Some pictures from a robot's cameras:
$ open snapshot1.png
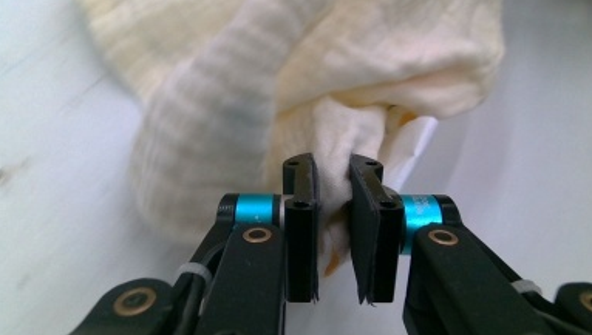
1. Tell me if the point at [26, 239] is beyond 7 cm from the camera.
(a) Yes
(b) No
a
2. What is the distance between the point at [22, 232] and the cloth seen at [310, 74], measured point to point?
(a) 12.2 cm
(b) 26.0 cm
a
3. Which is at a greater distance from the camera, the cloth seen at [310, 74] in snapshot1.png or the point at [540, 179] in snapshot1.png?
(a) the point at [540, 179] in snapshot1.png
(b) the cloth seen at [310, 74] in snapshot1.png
a
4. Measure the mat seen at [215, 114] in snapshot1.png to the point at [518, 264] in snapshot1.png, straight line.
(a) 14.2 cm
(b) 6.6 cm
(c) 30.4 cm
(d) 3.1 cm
a
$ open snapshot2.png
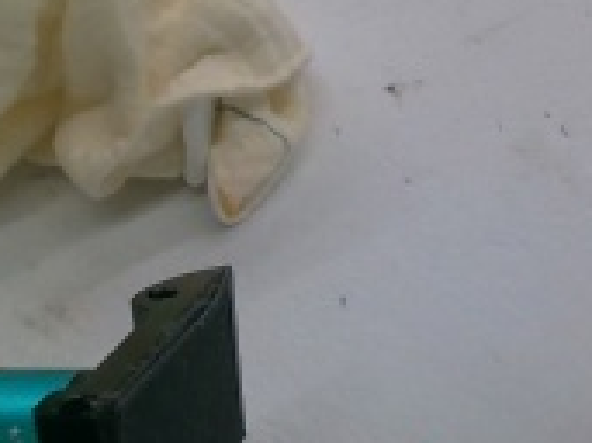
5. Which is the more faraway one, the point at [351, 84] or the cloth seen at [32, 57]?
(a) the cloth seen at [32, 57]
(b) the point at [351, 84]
b
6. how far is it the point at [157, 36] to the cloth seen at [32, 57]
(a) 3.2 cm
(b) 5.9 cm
a
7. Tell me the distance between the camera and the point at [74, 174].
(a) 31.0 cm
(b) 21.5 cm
b
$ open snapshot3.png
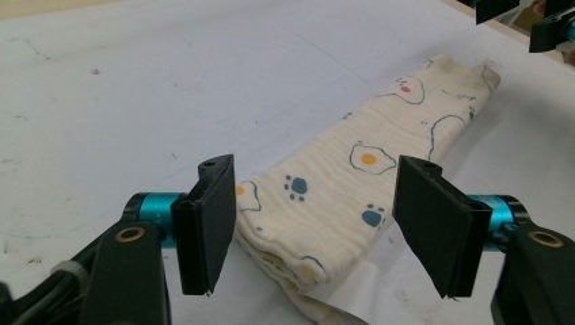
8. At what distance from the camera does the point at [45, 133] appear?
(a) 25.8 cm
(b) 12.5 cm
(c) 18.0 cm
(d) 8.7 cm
c
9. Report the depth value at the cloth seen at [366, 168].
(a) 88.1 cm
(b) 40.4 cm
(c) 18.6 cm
c
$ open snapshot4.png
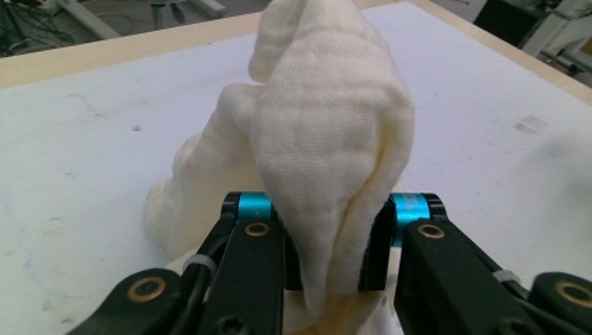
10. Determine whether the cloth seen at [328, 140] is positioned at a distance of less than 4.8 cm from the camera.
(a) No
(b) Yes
a
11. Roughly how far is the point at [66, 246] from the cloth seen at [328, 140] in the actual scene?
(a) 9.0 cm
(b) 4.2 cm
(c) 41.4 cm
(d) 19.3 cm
d
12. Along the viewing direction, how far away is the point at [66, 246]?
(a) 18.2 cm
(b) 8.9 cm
a
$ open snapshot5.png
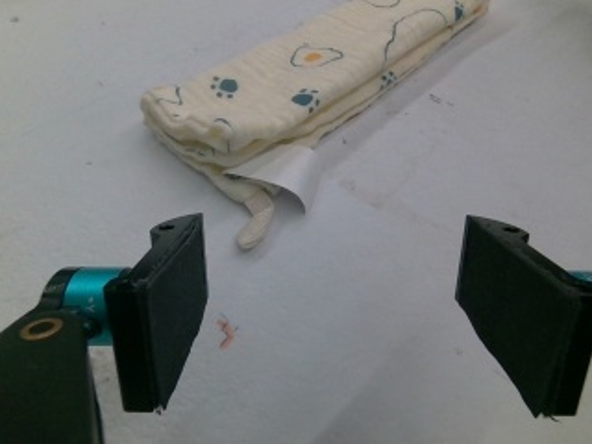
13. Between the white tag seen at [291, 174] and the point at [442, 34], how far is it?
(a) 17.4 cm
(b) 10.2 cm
a
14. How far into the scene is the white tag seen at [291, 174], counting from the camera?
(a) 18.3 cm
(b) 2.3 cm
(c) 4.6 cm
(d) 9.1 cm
a
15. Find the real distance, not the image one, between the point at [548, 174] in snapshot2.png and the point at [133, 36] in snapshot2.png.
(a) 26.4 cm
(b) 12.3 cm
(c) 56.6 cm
b
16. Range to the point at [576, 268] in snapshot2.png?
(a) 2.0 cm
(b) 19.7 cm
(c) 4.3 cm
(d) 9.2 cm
b
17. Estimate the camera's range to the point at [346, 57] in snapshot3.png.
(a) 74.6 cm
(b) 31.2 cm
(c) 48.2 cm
b
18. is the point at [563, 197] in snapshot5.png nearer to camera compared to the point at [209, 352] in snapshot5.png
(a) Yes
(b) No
b
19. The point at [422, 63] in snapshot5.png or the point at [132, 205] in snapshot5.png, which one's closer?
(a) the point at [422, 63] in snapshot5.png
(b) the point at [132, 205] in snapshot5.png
b
